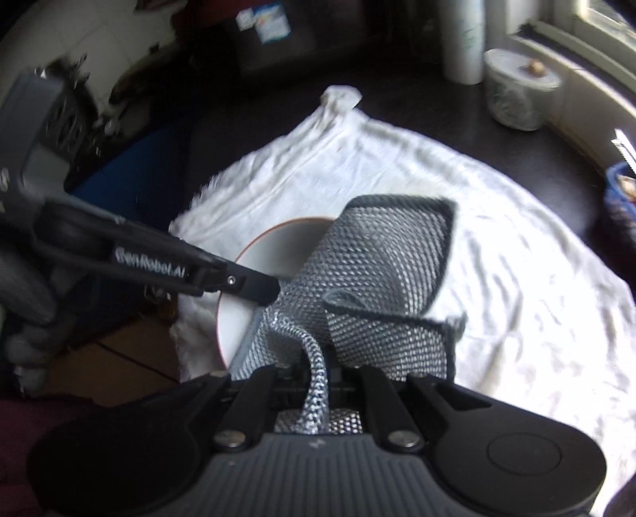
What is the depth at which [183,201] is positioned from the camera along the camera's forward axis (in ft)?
1.186

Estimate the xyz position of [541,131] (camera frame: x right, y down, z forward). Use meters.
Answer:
(0.308, -0.205, 0.279)

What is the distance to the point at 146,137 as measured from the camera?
0.601 metres

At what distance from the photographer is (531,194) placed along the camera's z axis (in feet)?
0.784

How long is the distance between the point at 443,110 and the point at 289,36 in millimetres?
270

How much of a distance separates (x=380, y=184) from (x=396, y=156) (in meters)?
0.048

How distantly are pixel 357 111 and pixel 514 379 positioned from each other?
0.352m

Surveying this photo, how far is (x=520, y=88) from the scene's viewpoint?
23.2 cm

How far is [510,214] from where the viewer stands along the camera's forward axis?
231mm

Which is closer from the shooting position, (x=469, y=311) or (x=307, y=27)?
(x=469, y=311)

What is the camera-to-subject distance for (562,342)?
0.165m

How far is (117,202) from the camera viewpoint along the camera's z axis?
0.715m

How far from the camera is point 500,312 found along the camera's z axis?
194 mm

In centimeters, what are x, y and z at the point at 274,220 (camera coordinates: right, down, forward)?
(-4.4, -6.1, 29.5)

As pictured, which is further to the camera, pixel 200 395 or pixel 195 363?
pixel 195 363

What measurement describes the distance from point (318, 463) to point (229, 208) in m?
0.307

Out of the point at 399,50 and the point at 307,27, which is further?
the point at 399,50
